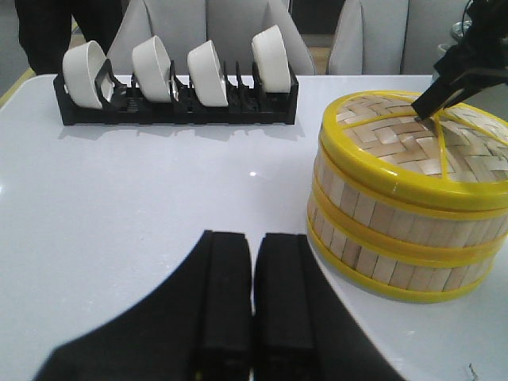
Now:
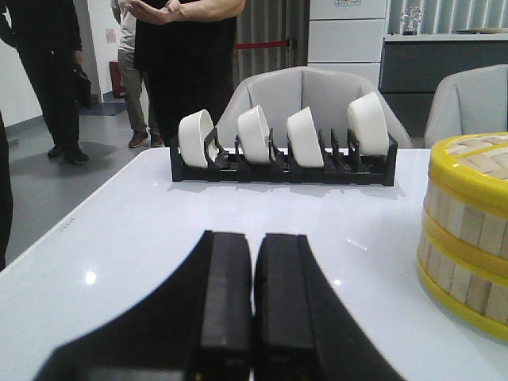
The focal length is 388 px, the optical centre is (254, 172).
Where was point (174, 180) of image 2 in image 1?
[65, 124]
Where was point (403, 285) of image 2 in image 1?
hidden
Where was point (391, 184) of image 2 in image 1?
[292, 122]
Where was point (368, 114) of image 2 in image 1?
[271, 51]
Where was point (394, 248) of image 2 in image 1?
[290, 198]
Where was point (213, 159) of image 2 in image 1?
[109, 98]
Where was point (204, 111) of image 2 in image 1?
[92, 43]
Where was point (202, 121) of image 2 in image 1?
[91, 55]
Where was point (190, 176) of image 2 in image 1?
[84, 119]
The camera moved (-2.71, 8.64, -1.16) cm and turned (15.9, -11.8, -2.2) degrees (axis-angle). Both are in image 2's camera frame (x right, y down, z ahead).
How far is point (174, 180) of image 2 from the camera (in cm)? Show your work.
Match in image 1: (65, 124)
Lens distortion: small
Without the rotation = (65, 124) rotated by (-15.9, 11.8, 2.2) degrees = (156, 227)
Disparity in y = 227 - 180 = 47 px
Pixels from centre = 227 - 172 = 55 px
Depth = (focal length * move down - pixels from centre * move ahead) / disparity = (388 * 8.64 - 55 * (-1.16)) / 47 = (3352.32 - (-63.8)) / 47 = 3416.12 / 47 = 72.7 cm
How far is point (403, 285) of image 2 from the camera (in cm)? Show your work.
Match in image 1: hidden, so can't triangulate
Depth by eye: about 42.7 cm
